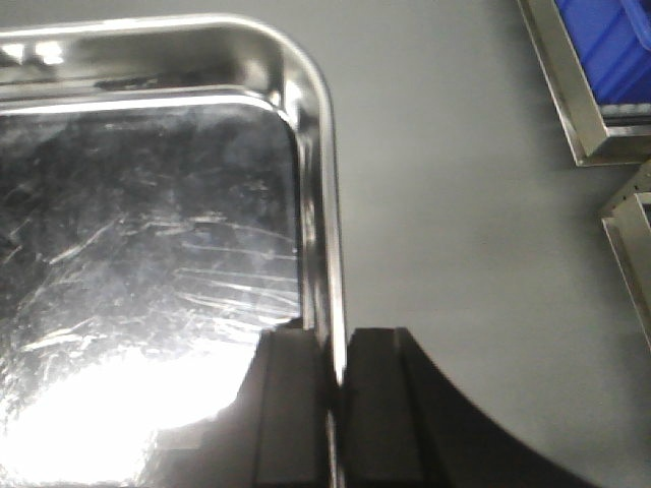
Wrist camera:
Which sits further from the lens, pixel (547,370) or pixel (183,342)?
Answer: pixel (547,370)
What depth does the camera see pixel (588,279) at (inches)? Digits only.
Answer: 43.3
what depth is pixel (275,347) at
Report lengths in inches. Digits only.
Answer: 4.1
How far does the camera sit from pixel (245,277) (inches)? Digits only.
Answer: 6.4
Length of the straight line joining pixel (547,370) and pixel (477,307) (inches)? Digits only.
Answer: 7.4
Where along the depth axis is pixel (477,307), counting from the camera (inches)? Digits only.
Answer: 44.0
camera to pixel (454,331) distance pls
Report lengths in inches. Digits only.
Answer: 43.6
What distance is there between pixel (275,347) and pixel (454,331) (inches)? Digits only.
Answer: 42.0
